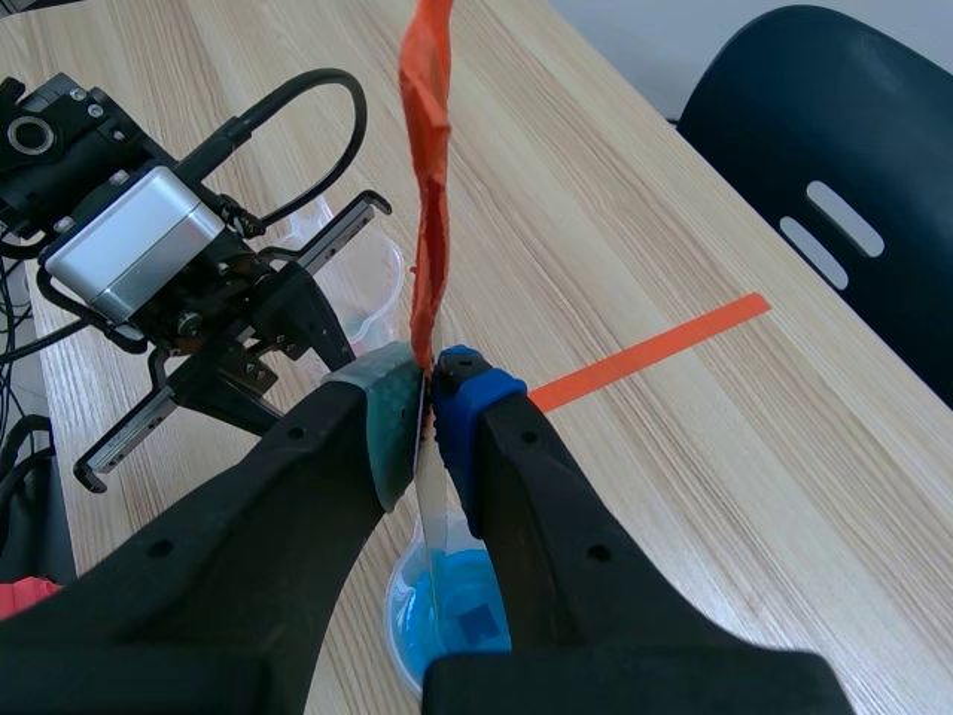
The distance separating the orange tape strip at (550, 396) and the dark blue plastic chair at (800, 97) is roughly 16.1 in.
